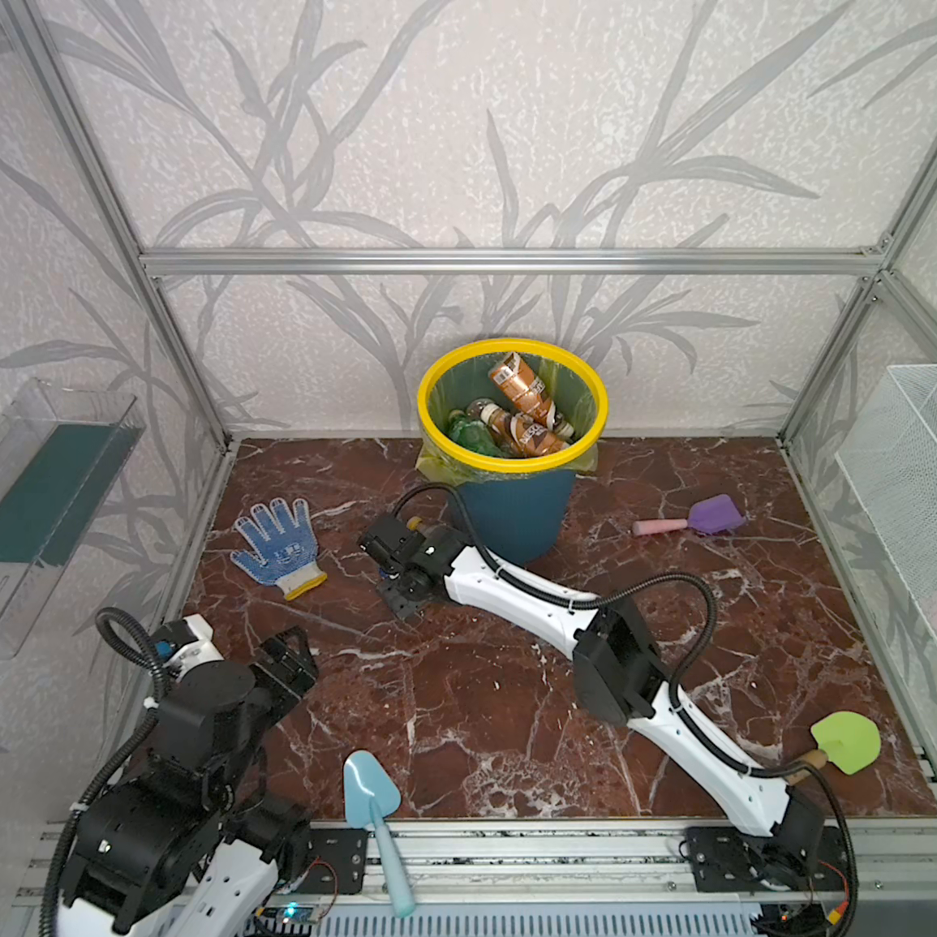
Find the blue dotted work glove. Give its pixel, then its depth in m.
(287, 557), 1.045 m
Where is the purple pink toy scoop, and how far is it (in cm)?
(712, 515), 110.2 cm
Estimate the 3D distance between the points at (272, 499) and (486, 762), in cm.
62.0
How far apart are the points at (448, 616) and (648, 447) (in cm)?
55.7
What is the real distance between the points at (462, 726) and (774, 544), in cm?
63.8
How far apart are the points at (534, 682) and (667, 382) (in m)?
0.66
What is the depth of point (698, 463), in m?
1.21
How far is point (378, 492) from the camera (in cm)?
115.0
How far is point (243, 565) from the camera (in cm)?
103.3
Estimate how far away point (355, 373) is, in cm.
117.0
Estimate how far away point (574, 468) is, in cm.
85.5
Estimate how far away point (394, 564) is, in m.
0.76
